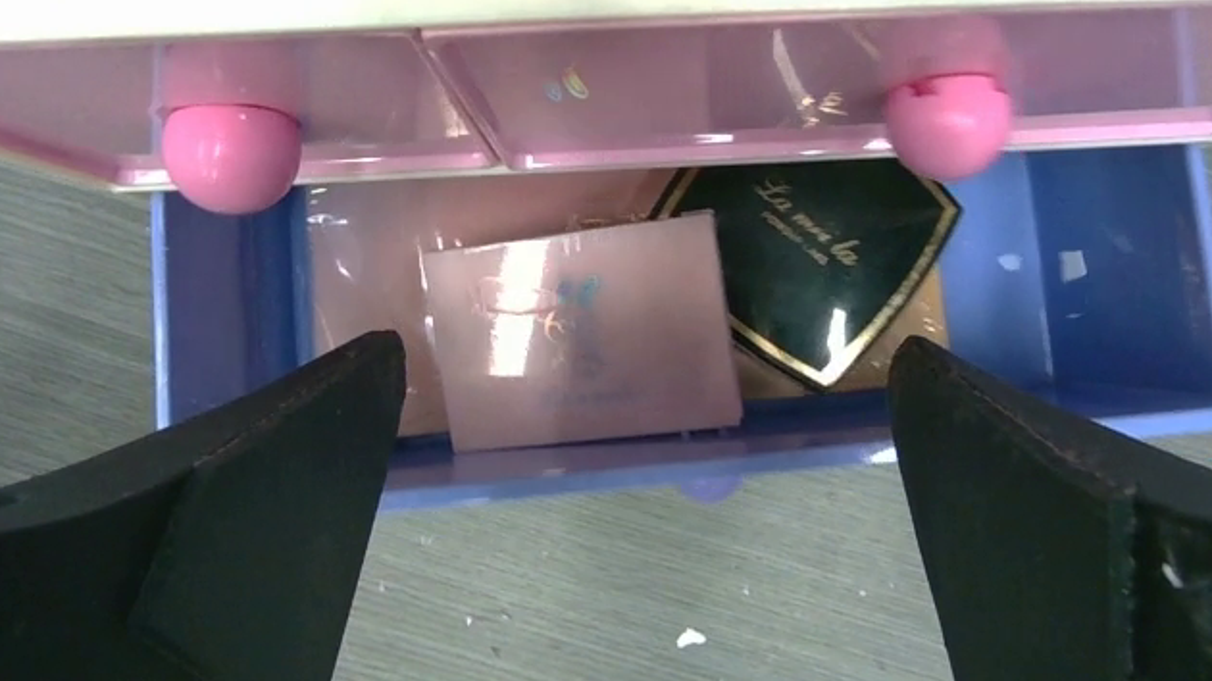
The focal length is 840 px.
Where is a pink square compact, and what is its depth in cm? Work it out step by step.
Pixel: (581, 329)
Opposite edges: (435, 360), (728, 317)
Size in pixels = √((728 - 435)² + (360 - 317)²) = 296 px
True size ≈ 7.2 cm
Distance from the camera = focal length × true size / size in pixels = 840 × 7.2 / 296 = 20.4 cm
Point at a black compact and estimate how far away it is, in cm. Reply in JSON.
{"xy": [832, 262], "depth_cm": 21.2}
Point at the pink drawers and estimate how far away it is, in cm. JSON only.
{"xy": [660, 91], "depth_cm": 12.2}
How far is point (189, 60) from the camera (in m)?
0.10
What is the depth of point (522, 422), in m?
0.20
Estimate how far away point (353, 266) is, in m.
0.22
